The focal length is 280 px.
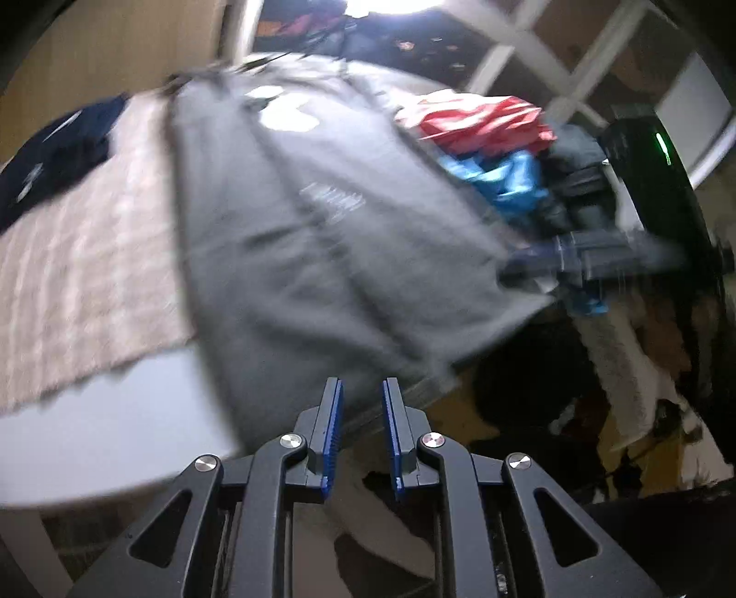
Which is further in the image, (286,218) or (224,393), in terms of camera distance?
(286,218)

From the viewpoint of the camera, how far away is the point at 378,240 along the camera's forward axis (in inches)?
8.17

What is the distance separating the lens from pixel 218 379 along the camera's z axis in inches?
5.46

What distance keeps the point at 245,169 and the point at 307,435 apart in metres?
0.200

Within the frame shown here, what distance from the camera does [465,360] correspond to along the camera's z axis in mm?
192

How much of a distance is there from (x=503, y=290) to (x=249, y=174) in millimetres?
243

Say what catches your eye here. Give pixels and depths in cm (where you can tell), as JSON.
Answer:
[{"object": "shirt", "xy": [322, 220], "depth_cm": 19.7}, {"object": "table", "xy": [91, 413]}]

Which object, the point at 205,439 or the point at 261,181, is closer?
the point at 205,439

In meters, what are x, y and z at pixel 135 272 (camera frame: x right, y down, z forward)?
(-0.151, -0.024, 0.141)

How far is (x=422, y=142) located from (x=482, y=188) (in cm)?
10.2

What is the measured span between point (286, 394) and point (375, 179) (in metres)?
0.197

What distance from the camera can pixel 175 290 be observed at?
0.487 feet

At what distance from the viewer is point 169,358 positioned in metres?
0.132

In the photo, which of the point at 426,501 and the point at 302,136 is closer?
the point at 426,501

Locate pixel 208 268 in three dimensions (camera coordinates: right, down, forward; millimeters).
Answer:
(-95, -25, 154)

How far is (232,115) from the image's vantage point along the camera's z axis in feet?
0.739

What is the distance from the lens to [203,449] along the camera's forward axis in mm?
119

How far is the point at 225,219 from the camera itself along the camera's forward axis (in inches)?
6.64
